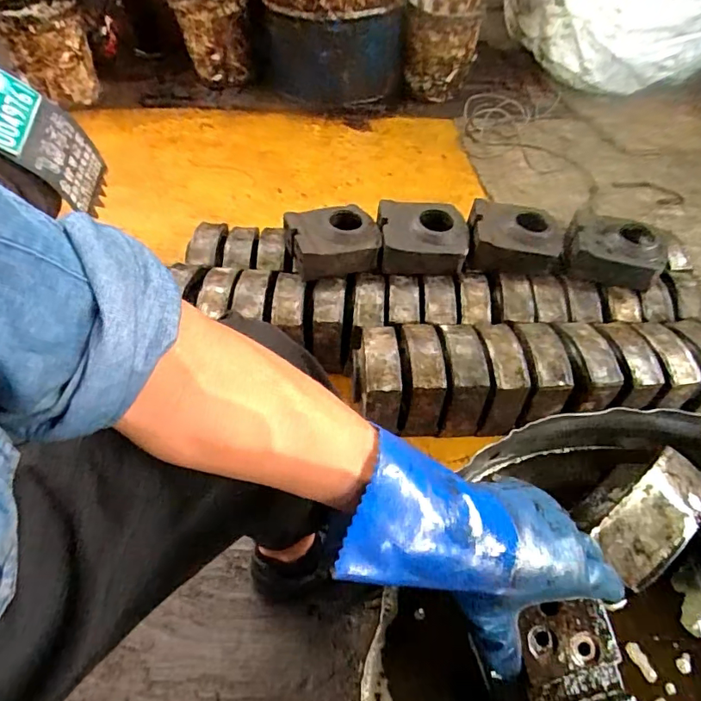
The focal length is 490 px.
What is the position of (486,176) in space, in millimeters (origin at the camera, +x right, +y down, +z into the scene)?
(488, -624, 1776)

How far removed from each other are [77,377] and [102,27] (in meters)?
2.561

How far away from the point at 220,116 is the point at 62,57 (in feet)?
2.136

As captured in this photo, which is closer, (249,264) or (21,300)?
(21,300)

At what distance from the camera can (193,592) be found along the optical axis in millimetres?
775

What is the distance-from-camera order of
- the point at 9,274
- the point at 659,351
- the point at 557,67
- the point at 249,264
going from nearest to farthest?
the point at 9,274
the point at 659,351
the point at 249,264
the point at 557,67

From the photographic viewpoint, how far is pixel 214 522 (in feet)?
1.298

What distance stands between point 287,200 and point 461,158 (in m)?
0.661

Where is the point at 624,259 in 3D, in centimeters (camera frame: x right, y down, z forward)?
(58.1, -19.3, 104.7)

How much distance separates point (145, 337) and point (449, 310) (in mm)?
798

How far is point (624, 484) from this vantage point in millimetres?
483

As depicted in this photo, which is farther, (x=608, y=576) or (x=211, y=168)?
(x=211, y=168)

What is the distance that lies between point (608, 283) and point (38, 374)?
1.100 meters

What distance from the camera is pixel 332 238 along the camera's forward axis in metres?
1.027

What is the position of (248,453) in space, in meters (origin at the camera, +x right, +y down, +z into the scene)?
(-0.065, 0.065, 0.314)

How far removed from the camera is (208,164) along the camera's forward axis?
172.7 centimetres

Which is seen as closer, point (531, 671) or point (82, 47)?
point (531, 671)

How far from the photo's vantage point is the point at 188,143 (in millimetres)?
1909

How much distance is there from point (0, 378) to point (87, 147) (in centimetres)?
126.3

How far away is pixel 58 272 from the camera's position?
247 millimetres

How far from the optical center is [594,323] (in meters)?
0.978

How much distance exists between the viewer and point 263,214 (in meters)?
1.615

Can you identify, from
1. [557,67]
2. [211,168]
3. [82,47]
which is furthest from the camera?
[557,67]
